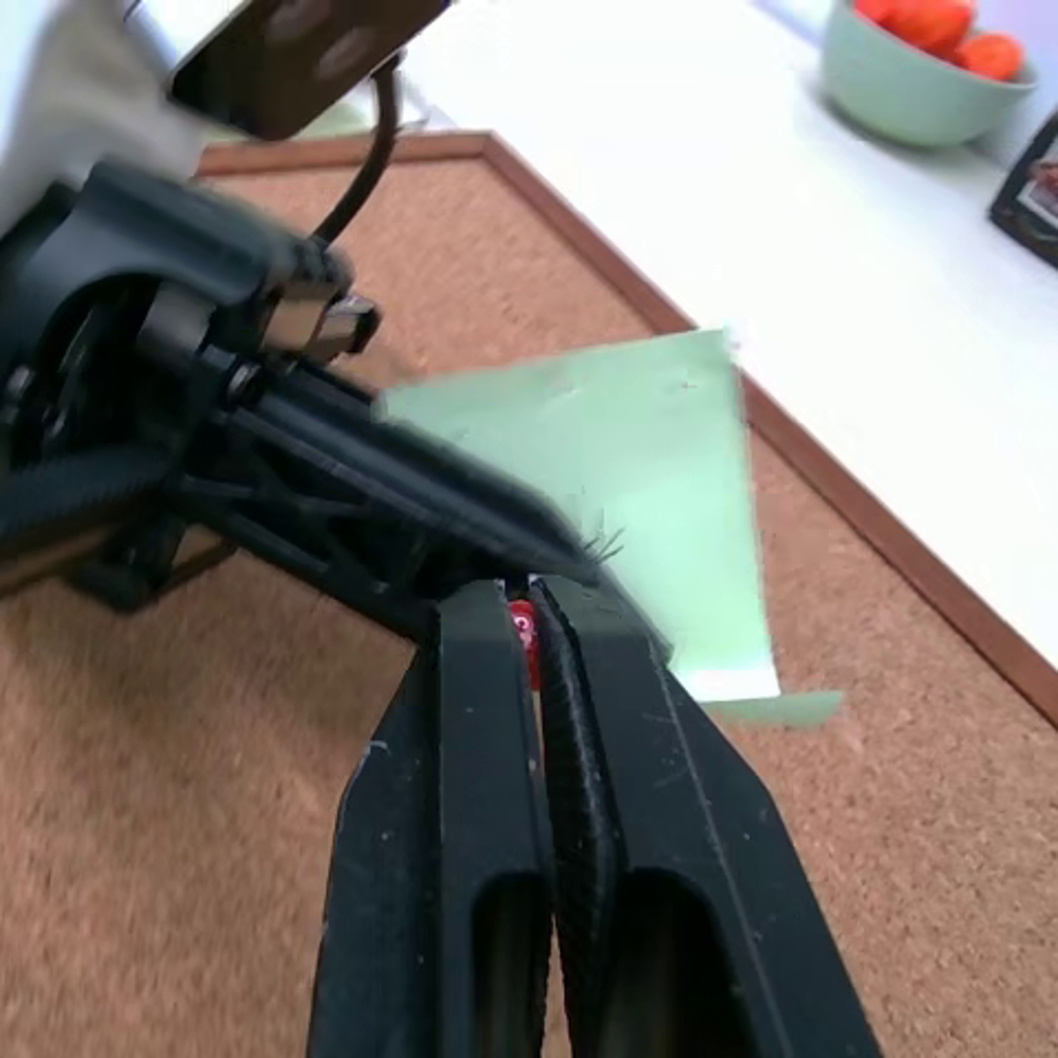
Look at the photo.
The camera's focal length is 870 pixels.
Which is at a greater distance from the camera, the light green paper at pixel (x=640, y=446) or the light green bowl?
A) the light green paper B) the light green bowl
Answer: B)
